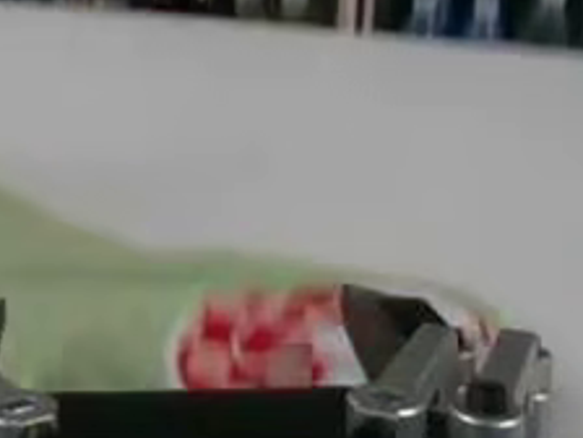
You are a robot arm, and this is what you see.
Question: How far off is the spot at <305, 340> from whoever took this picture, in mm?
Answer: 303 millimeters

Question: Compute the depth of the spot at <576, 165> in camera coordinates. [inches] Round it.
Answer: 16 inches

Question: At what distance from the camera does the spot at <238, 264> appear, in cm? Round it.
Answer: 34 centimeters

